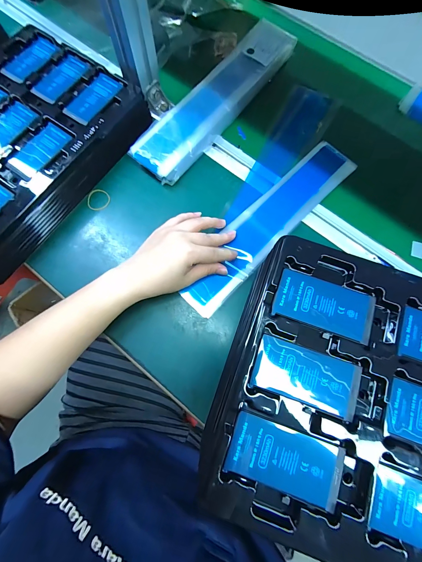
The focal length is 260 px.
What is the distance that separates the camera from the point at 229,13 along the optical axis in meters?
0.498

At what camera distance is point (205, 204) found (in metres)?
0.377

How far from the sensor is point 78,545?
0.158m

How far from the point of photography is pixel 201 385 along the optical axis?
0.316 m

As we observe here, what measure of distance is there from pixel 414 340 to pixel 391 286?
1.90 inches

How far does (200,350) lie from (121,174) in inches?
11.36

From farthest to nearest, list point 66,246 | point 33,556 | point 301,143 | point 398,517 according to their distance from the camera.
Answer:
point 301,143, point 66,246, point 398,517, point 33,556

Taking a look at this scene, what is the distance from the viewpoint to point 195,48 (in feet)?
1.663

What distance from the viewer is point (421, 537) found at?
7.15 inches

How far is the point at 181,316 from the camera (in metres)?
0.338

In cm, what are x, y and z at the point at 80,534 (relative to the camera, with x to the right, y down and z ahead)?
(-8.3, 16.2, 16.3)

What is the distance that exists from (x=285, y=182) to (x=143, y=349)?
314 mm

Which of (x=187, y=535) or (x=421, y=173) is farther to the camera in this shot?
(x=421, y=173)

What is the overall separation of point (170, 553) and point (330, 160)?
484 millimetres

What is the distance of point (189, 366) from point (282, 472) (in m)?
0.159

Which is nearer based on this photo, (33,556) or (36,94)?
(33,556)

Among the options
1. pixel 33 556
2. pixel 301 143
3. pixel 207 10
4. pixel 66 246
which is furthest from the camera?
pixel 207 10

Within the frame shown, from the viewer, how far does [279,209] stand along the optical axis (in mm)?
372

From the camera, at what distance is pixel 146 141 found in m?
0.366

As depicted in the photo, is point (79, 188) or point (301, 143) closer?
point (79, 188)

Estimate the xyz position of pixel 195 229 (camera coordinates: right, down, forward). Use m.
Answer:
(-0.020, -0.066, 0.325)

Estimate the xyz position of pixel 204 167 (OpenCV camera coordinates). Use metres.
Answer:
(-0.010, -0.174, 0.391)

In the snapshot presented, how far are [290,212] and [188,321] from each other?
0.214m
